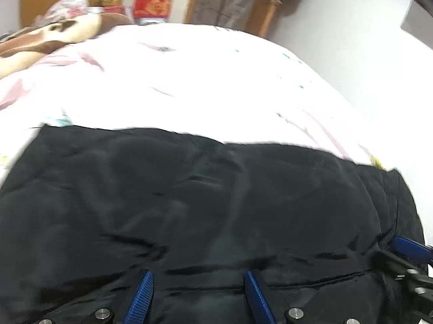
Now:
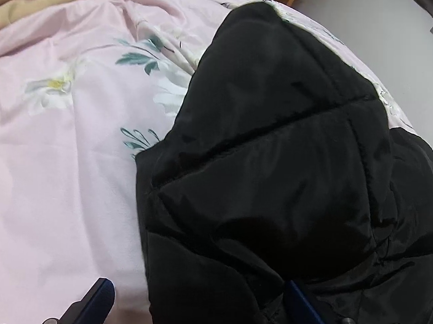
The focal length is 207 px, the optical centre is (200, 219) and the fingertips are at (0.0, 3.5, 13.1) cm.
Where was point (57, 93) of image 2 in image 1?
[4, 166]
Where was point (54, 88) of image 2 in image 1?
[3, 163]
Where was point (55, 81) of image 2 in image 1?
[3, 156]
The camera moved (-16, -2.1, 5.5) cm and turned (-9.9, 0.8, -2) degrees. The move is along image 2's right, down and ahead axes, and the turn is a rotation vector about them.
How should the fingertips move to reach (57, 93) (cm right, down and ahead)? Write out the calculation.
Same point in image 1: (4, 166)
Lens distortion: too large to triangulate
Estimated depth ≈ 13.7 cm
Right of the camera ≈ -14.0 cm
Down from the camera ≈ -12.4 cm
Offset = (right, down, depth) - fingertips = (-14.0, -12.4, 13.7) - (0.0, 3.5, 13.1) = (-14.0, -15.9, 0.6) cm
Would the fingertips close on that exact spot? no
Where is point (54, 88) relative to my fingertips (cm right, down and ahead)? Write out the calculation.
Same point in image 1: (3, 163)
Lens distortion: too large to triangulate
Estimated depth ≈ 13.9 cm
Right of the camera ≈ -15.0 cm
Down from the camera ≈ -13.6 cm
Offset = (right, down, depth) - fingertips = (-15.0, -13.6, 13.9) - (0.0, 3.5, 13.1) = (-15.0, -17.1, 0.8) cm
Would the fingertips close on that exact spot? no
